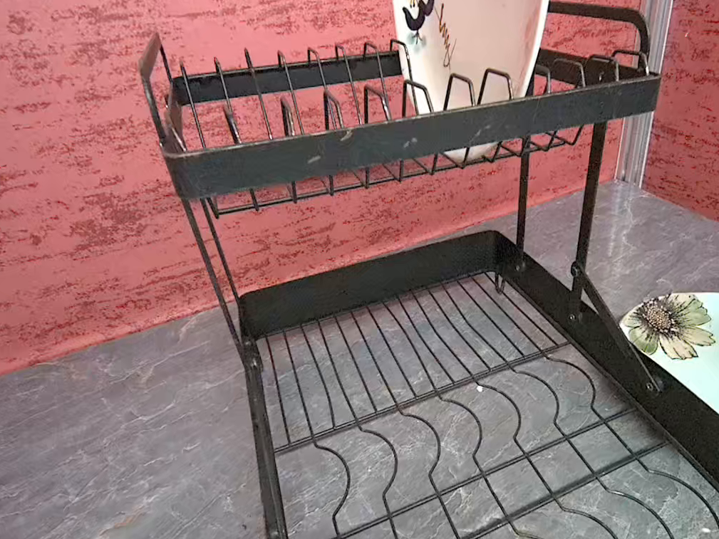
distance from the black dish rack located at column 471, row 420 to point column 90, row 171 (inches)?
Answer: They're about 17.3 in apart.
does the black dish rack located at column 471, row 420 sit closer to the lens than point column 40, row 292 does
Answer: yes
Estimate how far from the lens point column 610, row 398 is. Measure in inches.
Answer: About 14.0 in.
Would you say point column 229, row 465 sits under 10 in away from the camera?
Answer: no
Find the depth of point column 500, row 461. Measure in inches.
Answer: 12.9 in or so.
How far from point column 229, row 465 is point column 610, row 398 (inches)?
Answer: approx 12.4 in
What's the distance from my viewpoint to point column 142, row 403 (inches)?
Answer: Roughly 19.2 in.
